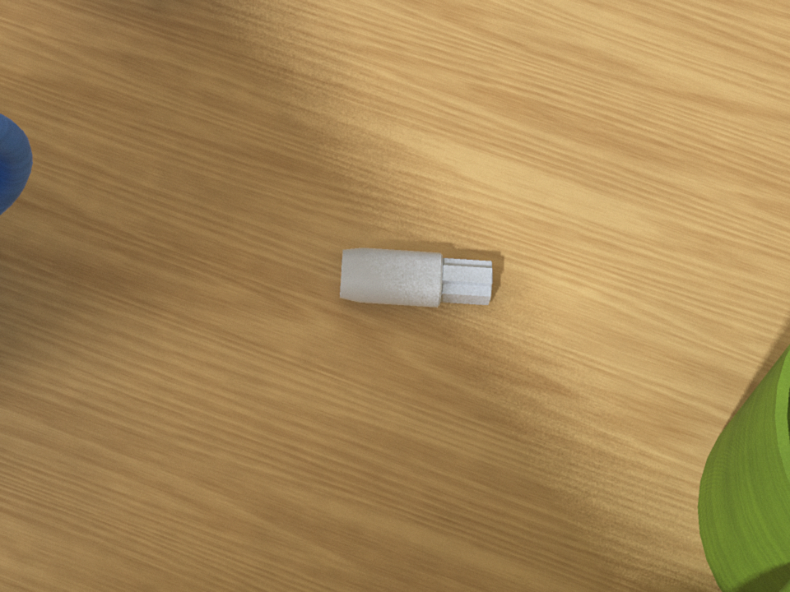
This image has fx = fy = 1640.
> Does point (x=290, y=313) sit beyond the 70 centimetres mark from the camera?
no
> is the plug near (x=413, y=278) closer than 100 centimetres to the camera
yes
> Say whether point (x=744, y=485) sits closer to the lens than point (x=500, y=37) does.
yes
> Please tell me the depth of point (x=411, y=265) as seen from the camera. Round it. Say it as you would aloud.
forty-nine centimetres
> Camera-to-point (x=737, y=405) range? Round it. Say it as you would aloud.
forty-nine centimetres
